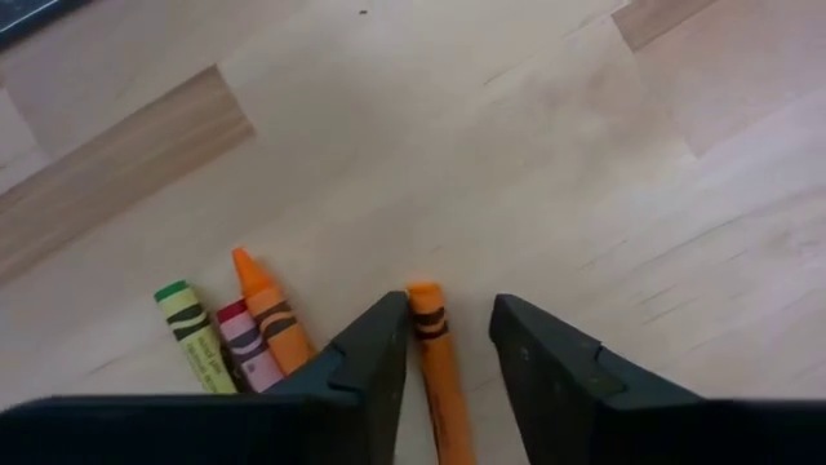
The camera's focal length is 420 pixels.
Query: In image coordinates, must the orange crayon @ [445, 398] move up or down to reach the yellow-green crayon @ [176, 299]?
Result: up
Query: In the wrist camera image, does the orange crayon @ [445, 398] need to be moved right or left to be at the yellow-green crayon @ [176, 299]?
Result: left
